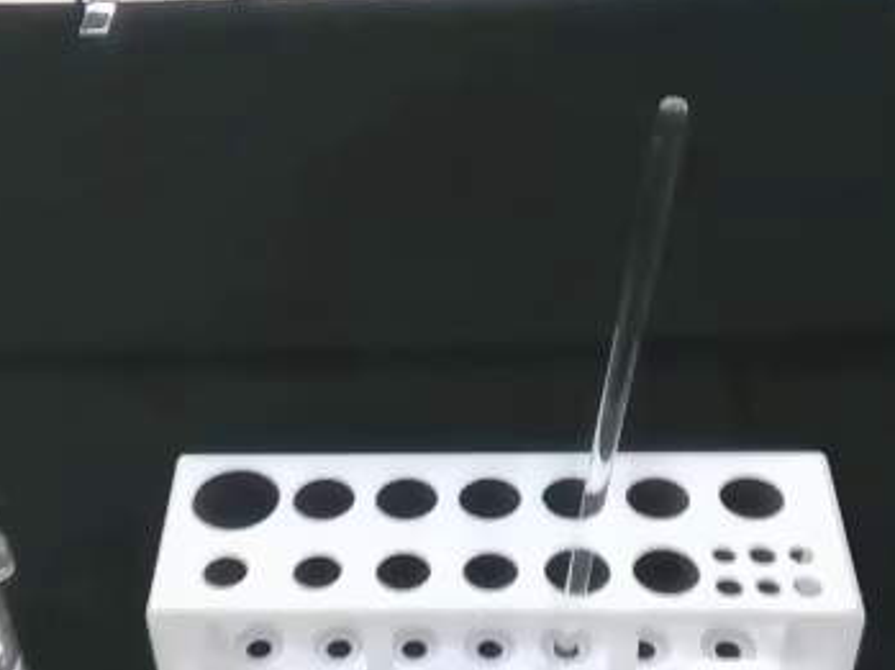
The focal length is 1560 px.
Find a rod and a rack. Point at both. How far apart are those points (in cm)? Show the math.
Rod: pixel (627, 314), depth ≈ 47.2 cm
Rack: pixel (506, 663), depth ≈ 51.3 cm
Difference across the image ≈ 11.9 cm
Depth difference = 51.3 - 47.2 = 4.1 cm
Distance = √(difference across the image² + depth difference²) = √(11.9² + 4.1²) = 12.6 cm
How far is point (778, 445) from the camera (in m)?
0.672
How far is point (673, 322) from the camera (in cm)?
73.6
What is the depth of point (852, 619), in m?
0.496
